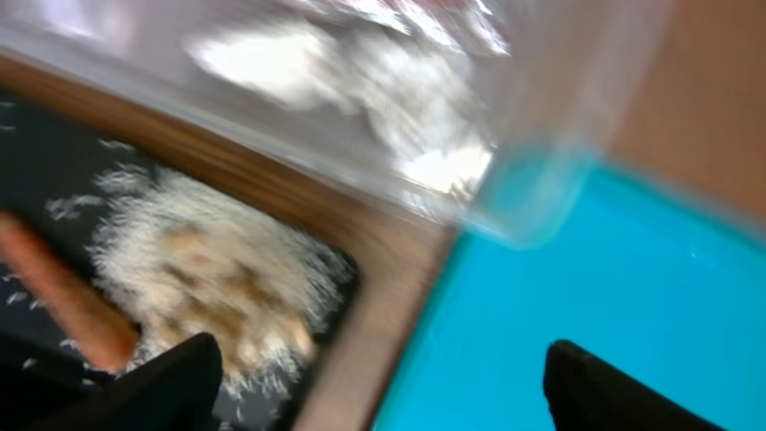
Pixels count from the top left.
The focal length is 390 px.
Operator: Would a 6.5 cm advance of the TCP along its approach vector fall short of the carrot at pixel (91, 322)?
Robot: yes
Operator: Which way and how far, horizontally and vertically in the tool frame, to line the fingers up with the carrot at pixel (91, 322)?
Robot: Shift 7.1 in left and 3.6 in down.
